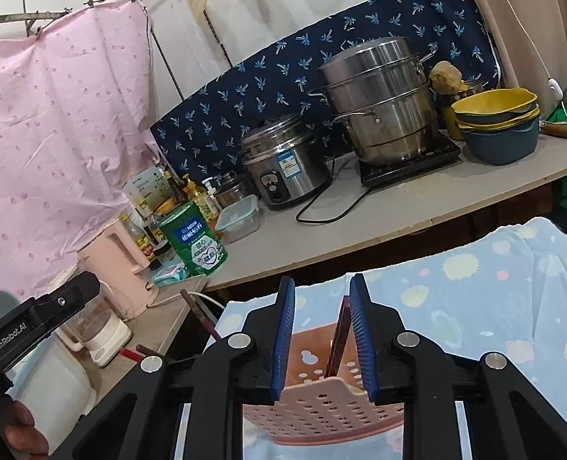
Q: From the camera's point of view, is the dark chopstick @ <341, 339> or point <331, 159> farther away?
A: Point <331, 159>
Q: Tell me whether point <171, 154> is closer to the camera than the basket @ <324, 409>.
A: No
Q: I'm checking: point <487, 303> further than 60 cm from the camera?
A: No
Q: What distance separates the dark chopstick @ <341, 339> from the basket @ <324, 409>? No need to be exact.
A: About 9 cm
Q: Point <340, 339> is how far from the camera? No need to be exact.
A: About 21 cm
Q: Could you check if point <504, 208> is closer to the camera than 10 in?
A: No
